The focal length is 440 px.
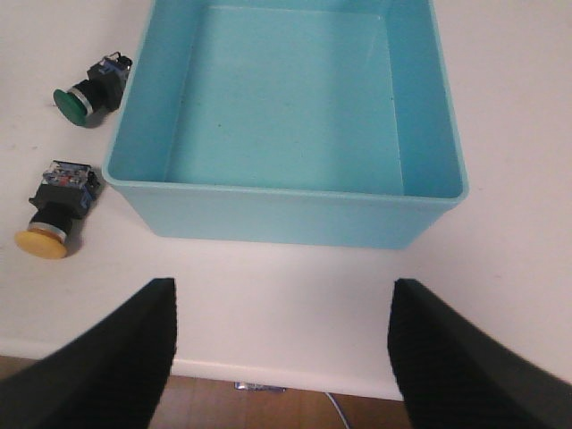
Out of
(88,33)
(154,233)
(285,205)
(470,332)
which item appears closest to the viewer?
(470,332)

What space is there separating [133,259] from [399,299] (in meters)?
0.296

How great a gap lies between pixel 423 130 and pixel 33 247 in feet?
1.059

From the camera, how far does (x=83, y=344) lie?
0.080 m

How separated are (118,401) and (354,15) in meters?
0.508

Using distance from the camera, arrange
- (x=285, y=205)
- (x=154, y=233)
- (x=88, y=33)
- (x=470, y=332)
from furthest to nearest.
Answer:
(x=88, y=33) > (x=154, y=233) > (x=285, y=205) > (x=470, y=332)

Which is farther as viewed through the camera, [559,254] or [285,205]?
[559,254]

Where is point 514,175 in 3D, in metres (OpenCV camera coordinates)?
(0.220, -0.027, 0.422)

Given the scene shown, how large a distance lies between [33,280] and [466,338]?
0.355 meters

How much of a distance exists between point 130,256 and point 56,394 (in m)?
0.314

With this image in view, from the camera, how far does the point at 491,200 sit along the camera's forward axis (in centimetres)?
40.7

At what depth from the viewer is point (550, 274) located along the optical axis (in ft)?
1.233

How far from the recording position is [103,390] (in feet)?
0.236

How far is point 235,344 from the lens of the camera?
1.093 feet

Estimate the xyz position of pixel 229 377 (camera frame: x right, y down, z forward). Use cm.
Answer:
(-4.0, 12.9, 32.9)

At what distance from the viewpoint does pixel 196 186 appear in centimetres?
28.2

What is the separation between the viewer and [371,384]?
32.6cm

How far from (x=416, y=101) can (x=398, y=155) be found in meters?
0.053

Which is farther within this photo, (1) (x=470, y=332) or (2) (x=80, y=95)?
(2) (x=80, y=95)

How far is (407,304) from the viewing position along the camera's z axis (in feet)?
0.337

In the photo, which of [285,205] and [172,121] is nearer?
[285,205]

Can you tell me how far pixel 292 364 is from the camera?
0.329 meters

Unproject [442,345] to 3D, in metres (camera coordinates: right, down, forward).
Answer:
(0.031, 0.027, 0.086)
